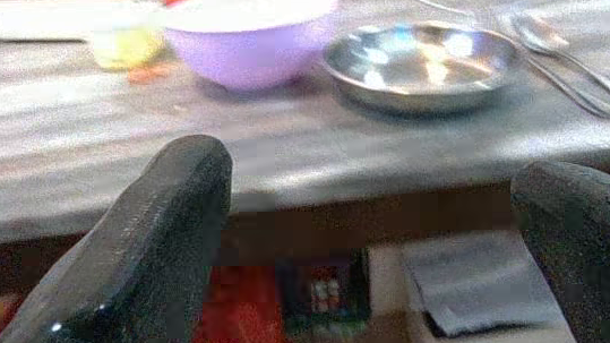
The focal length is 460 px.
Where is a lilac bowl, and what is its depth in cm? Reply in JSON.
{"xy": [250, 37], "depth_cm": 33.4}
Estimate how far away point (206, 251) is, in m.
0.09
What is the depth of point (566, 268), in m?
0.08
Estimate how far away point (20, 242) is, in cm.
26.8
